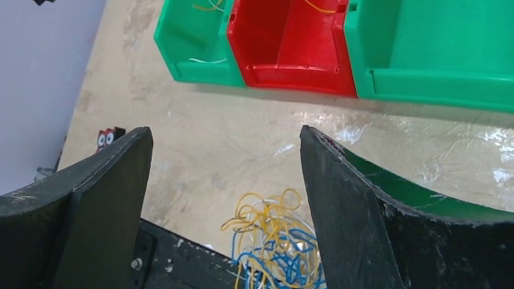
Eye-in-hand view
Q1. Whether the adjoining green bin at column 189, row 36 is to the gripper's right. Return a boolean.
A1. False

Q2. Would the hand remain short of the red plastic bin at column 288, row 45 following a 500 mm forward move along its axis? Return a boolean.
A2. False

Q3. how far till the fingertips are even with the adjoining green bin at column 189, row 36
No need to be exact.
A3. 26 cm.

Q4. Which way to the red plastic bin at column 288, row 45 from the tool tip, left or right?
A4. Right.

